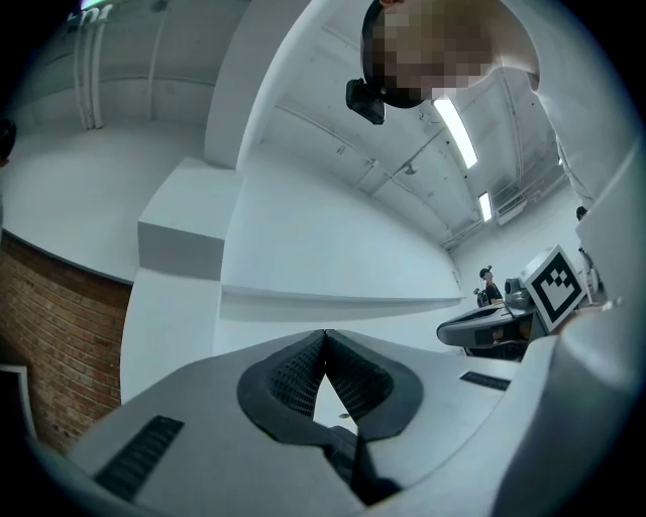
depth check: the spot at pixel (x=268, y=296) vs the spot at pixel (x=286, y=158), which is farther -> the spot at pixel (x=286, y=158)
Depth-wise, the spot at pixel (x=381, y=262) or the spot at pixel (x=407, y=194): which comes first? -> the spot at pixel (x=381, y=262)
Using depth, how far is the spot at pixel (x=420, y=285) from the spot at pixel (x=286, y=158)? Roughly is fine. -> 2.4 metres
Depth-wise, which is further back, the spot at pixel (x=420, y=285) or the spot at pixel (x=406, y=213)? -> the spot at pixel (x=406, y=213)
What is the Euclidean distance between the spot at pixel (x=386, y=270) and the spot at pixel (x=381, y=262)? Roughly is fine. -> 0.1 metres
